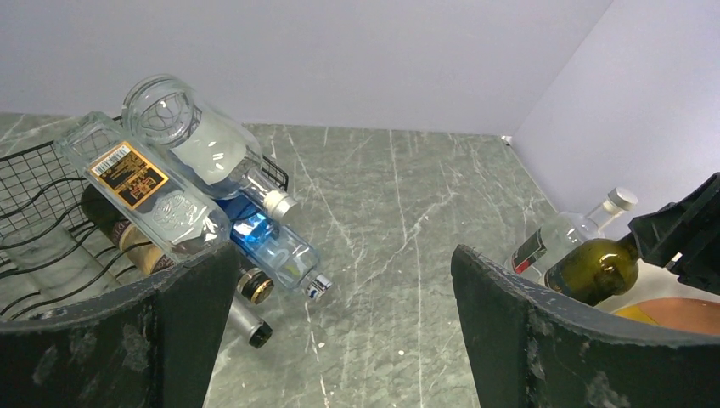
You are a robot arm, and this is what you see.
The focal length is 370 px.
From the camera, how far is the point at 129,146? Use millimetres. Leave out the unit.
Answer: 376
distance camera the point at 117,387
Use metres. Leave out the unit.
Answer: 0.074
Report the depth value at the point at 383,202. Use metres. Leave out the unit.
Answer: 0.683
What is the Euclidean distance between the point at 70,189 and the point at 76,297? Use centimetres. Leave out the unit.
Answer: 17.9
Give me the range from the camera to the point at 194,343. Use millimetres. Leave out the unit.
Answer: 108
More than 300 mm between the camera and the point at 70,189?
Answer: yes
